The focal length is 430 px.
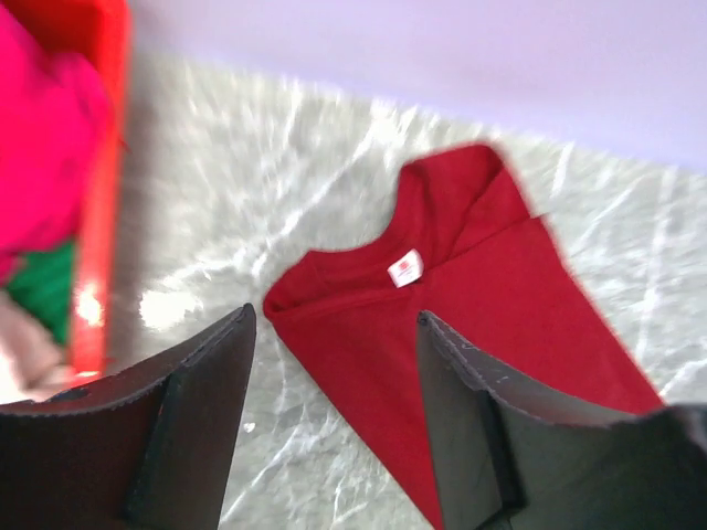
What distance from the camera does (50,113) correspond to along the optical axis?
0.698 feet

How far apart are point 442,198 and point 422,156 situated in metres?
0.04

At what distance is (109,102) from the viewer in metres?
0.23

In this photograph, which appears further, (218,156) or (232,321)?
(218,156)

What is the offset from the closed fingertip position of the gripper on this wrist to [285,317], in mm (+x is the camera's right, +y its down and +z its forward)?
(-43, 19, 171)

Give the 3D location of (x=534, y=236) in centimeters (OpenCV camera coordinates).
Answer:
(16.7, -2.8, 39.6)

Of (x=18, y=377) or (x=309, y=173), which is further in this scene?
(x=309, y=173)

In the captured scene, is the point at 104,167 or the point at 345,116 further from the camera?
the point at 345,116

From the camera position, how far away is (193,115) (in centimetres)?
32.4

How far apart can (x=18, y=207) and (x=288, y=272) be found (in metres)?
0.17

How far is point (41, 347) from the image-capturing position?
9.60 inches

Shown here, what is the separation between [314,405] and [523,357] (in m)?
0.19

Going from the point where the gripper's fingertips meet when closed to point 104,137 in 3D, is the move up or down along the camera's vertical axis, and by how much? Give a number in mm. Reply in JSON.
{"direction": "up", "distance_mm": 87}

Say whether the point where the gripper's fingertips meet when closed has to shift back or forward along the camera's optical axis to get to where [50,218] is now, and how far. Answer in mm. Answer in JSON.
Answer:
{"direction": "forward", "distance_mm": 69}

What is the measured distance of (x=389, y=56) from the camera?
32.6 centimetres

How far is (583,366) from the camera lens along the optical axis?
1.305 feet

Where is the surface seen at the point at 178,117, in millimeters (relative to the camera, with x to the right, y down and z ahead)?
(-129, -112, 320)

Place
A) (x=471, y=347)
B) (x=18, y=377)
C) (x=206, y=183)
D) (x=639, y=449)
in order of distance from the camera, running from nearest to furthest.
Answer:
(x=639, y=449) → (x=471, y=347) → (x=18, y=377) → (x=206, y=183)

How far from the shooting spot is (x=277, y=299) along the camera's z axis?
32.5cm

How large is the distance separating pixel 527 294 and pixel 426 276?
102 millimetres

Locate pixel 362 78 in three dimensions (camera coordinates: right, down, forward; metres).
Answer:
(0.009, -0.156, 0.356)

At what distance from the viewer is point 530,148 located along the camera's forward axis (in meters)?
0.42

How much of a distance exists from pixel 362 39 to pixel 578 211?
0.28 meters

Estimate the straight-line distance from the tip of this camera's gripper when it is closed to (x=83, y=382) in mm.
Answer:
160

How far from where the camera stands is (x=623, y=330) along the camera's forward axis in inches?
17.42

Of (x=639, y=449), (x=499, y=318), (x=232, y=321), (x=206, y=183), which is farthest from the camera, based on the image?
(x=499, y=318)

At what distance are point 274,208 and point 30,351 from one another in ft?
0.59
